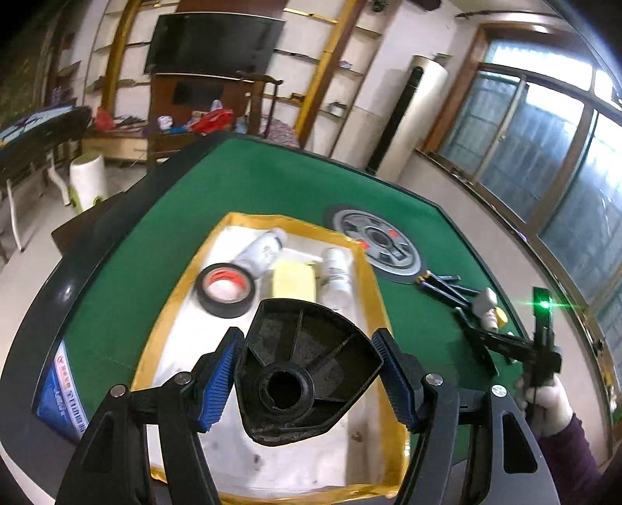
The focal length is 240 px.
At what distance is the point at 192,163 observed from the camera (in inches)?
16.95

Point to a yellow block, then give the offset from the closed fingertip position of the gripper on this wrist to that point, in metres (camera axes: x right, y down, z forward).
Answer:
[293,282], offset (-0.014, -0.019, 0.124)

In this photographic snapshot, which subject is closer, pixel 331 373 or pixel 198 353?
pixel 331 373

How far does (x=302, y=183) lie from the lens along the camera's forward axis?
0.521m

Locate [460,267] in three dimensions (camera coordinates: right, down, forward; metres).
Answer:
(0.382, 0.000, 0.508)

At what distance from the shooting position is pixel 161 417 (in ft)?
0.166

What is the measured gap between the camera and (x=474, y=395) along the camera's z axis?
0.202 feet

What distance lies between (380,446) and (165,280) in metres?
0.257

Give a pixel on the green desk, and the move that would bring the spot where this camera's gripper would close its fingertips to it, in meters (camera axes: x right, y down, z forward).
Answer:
[252, 182], offset (-0.109, -0.204, 0.316)

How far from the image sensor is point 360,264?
0.298 meters

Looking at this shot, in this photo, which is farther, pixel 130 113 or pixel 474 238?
pixel 130 113

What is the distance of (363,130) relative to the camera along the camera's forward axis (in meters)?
2.060

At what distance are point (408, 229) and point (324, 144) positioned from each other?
195.8cm

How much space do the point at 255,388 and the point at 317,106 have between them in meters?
2.324

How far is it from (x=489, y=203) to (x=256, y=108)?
1.675 m

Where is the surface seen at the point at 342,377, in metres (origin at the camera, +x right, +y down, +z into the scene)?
(0.015, 0.047, 0.095)

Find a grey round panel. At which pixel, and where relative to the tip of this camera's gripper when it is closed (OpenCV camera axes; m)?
[379,249], offset (0.131, -0.068, 0.284)

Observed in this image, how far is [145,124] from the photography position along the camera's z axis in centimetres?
160.3

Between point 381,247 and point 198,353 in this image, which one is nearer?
point 198,353

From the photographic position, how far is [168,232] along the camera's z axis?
271 millimetres
